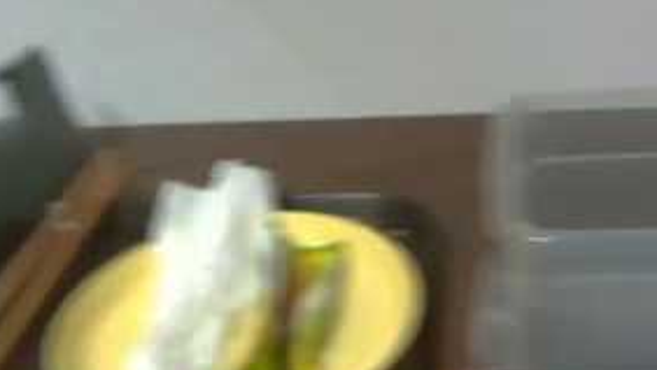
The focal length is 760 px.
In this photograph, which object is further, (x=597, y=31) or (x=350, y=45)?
(x=350, y=45)

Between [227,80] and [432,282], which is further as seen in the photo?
[227,80]

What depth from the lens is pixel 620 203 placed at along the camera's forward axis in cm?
36.9

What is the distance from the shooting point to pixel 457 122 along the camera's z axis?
593 mm

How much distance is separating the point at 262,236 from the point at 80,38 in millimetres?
316

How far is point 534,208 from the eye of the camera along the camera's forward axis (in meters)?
0.368

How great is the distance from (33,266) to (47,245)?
0.021m

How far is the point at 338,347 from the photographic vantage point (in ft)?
1.203

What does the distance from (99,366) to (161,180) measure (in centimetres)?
21.5

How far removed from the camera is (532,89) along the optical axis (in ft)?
1.906

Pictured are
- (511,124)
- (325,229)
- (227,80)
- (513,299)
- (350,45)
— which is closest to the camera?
(513,299)

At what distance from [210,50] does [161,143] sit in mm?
87

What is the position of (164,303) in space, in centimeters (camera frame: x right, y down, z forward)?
(-8.9, 6.5, 41.4)

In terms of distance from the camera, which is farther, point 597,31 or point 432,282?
point 597,31

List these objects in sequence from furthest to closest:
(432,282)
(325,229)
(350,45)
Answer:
(350,45) → (325,229) → (432,282)

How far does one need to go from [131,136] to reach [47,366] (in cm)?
32.9

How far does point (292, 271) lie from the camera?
40.8cm

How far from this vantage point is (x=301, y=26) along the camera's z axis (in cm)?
60.3

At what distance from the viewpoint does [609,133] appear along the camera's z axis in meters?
0.360

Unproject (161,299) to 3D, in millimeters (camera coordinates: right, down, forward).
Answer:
(-91, 63, 418)

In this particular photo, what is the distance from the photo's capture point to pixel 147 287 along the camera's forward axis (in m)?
0.430

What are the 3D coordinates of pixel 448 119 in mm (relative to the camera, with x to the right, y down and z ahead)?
(95, -51, 596)

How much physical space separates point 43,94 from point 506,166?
410 millimetres
